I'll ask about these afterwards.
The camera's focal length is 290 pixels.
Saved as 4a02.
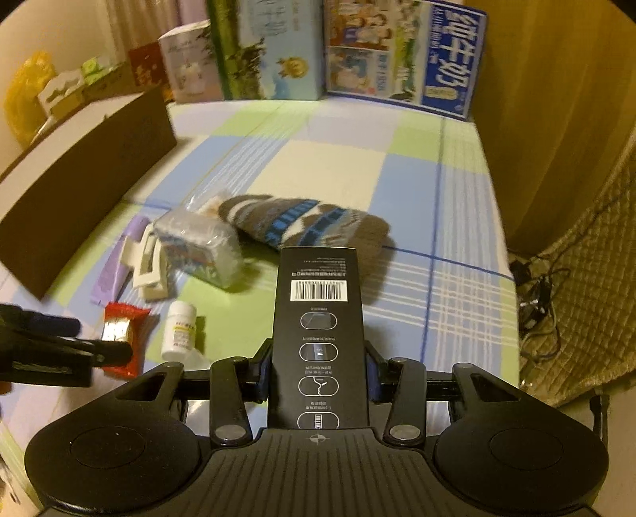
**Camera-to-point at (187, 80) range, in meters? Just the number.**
0.495

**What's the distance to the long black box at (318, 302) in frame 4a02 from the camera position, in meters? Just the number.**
0.133

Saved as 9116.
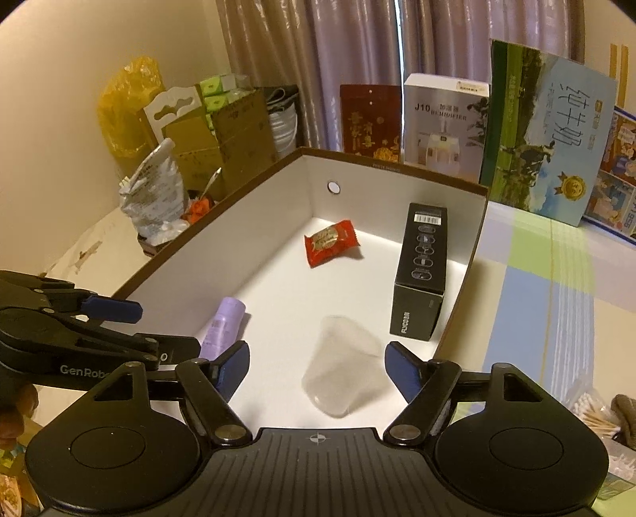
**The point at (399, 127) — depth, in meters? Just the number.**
0.446

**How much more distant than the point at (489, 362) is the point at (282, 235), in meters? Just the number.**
0.148

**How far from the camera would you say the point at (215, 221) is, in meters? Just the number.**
0.297

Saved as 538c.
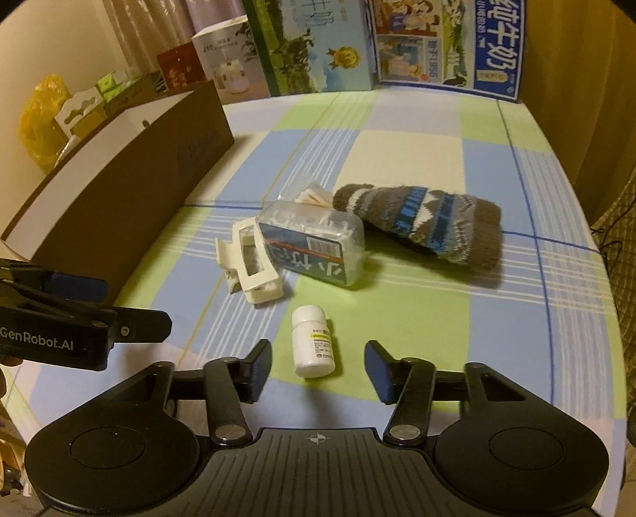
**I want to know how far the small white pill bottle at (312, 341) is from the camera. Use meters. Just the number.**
0.197

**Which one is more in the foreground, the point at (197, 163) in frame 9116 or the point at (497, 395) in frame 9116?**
point at (497, 395) in frame 9116

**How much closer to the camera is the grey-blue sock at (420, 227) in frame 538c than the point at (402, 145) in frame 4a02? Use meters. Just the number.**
0.183

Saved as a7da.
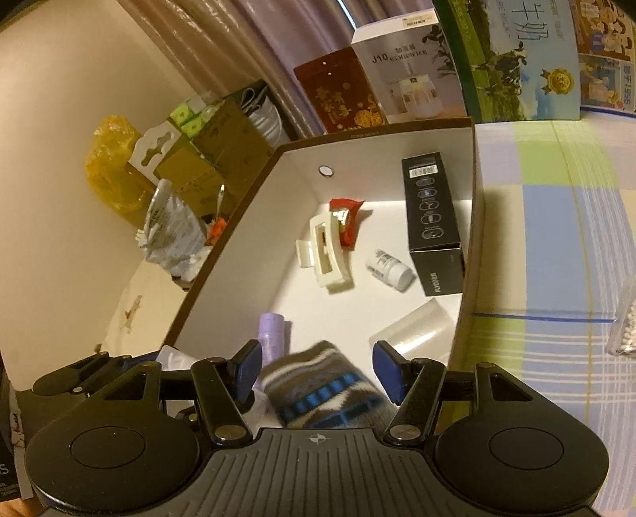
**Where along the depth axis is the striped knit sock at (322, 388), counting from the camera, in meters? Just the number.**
0.257

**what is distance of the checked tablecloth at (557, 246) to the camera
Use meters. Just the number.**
0.236

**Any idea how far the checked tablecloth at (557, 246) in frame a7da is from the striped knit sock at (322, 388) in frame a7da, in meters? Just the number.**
0.281

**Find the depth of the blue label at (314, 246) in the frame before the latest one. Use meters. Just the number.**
0.225

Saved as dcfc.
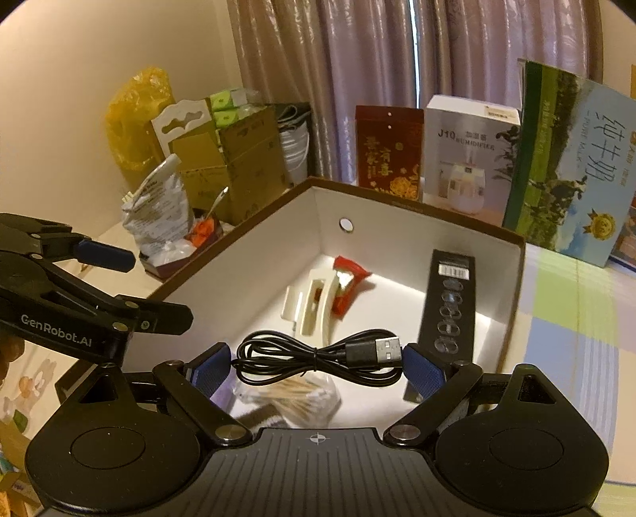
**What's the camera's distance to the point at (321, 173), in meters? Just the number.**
1.572

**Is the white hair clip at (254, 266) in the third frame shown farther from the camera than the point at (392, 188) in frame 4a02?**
no

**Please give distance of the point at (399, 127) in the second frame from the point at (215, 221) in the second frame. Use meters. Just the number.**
0.347

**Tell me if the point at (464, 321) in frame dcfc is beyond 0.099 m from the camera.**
yes

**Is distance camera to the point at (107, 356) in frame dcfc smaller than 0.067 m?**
no

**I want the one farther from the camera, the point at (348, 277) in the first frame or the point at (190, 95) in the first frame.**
point at (190, 95) in the first frame

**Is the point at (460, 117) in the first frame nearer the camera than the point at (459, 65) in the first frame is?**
no

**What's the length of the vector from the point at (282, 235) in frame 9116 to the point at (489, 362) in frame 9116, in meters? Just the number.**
0.305

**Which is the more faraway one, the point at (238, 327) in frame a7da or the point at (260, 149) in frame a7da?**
point at (260, 149) in frame a7da

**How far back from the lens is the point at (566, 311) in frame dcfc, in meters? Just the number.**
0.278

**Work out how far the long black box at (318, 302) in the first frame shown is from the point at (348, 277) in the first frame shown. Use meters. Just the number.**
0.020

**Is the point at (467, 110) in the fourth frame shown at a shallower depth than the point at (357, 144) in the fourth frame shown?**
no

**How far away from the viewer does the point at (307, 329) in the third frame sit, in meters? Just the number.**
0.203

